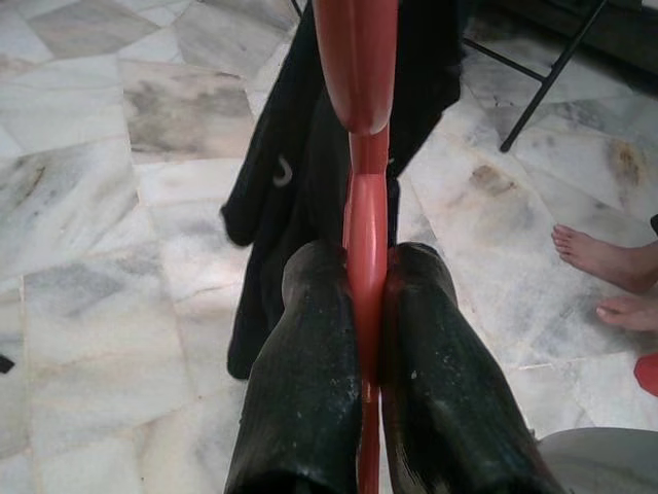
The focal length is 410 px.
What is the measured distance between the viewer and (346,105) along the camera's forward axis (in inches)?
3.08

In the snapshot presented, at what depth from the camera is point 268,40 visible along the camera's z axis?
1.188 metres

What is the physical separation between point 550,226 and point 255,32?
0.972 meters

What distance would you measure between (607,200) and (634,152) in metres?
0.212

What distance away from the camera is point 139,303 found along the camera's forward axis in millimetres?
808

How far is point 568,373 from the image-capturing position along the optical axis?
0.849 m

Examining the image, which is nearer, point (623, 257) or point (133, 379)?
point (133, 379)

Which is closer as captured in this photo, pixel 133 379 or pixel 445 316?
pixel 445 316

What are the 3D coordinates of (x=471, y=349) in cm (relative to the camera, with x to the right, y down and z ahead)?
(2.2, 1.5, 6.3)

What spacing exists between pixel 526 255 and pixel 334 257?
0.982m

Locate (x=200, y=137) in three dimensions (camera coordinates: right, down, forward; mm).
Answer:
(-312, -271, 1003)

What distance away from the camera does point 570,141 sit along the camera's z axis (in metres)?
1.130

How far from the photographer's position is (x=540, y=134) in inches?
44.52

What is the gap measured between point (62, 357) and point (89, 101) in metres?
0.640

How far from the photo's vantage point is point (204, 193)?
93.2cm

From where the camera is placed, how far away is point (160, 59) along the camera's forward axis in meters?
1.115

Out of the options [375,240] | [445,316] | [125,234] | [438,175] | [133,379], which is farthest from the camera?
[438,175]
